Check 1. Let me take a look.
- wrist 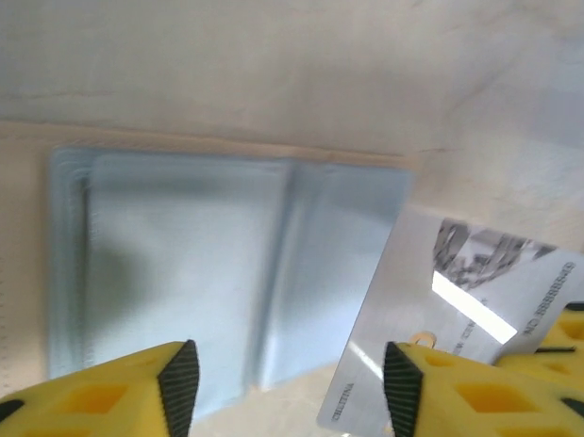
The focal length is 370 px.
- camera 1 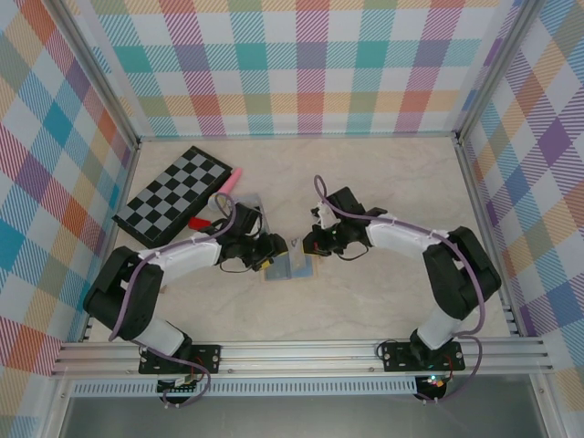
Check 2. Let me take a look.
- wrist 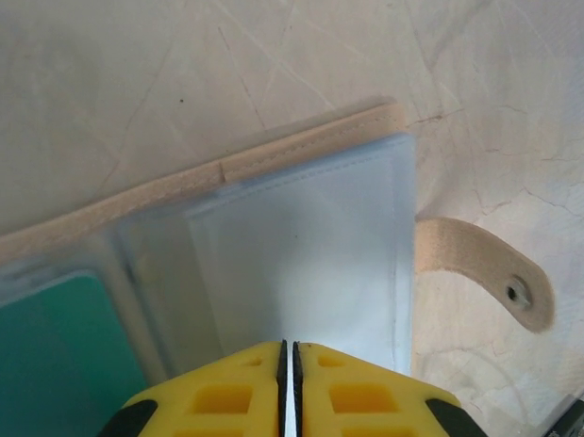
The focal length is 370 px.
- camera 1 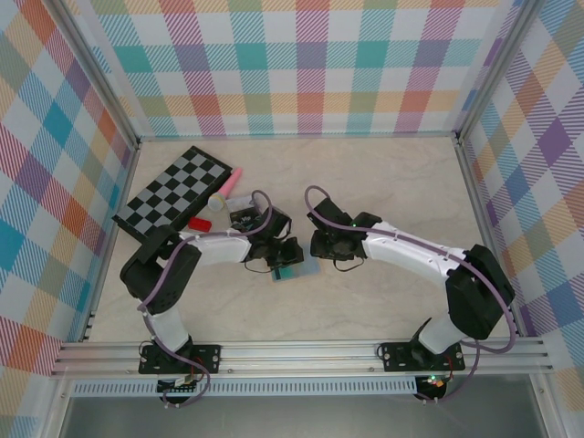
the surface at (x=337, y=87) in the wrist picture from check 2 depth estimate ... 93 mm.
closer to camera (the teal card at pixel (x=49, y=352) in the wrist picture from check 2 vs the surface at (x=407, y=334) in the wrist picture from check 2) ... The teal card at pixel (x=49, y=352) in the wrist picture from check 2.
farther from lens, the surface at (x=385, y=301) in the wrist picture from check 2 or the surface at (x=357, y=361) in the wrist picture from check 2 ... The surface at (x=385, y=301) in the wrist picture from check 2.
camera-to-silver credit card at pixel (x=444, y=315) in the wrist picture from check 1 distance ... 108 mm.
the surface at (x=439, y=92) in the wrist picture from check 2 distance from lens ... 117 mm.
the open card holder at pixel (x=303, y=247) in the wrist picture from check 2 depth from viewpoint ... 96 mm.
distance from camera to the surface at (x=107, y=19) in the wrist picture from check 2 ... 61 mm.
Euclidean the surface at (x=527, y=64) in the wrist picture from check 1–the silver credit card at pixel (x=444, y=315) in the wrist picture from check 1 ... 189 mm.
